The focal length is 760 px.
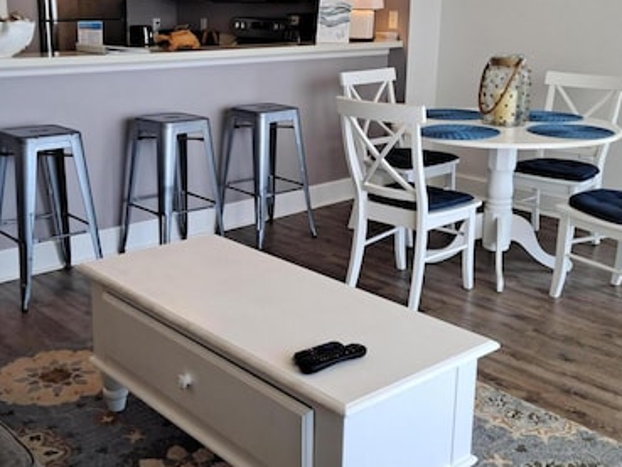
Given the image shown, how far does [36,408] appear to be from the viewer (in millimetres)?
2502

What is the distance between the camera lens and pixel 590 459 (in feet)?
7.71

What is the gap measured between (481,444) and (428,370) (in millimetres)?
730

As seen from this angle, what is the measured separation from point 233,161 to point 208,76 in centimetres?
55

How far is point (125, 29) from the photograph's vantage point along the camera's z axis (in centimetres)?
646

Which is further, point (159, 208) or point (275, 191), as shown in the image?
point (275, 191)

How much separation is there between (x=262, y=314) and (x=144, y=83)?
89.1 inches

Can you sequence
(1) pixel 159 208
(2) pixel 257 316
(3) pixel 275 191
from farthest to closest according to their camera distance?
(3) pixel 275 191 → (1) pixel 159 208 → (2) pixel 257 316

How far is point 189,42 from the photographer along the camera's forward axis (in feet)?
17.2

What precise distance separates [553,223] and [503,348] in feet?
6.32

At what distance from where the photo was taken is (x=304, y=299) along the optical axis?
2.18m

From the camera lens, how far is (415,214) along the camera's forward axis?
333cm

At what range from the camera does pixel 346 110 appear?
3380 millimetres

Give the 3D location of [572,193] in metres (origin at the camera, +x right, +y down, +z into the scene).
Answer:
(1.33, -0.21, 3.96)

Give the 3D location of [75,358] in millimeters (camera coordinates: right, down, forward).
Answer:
(-892, 469, 2866)

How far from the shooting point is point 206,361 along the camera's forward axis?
1.98 m

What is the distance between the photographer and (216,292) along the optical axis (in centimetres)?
221

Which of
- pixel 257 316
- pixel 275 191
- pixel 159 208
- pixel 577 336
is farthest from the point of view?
pixel 275 191

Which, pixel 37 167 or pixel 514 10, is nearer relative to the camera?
pixel 37 167

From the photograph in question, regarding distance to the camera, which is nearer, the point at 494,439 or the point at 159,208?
the point at 494,439

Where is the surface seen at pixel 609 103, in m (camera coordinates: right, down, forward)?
(1.76, -0.77, 4.58)

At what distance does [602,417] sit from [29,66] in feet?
8.97

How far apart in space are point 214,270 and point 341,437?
861 millimetres
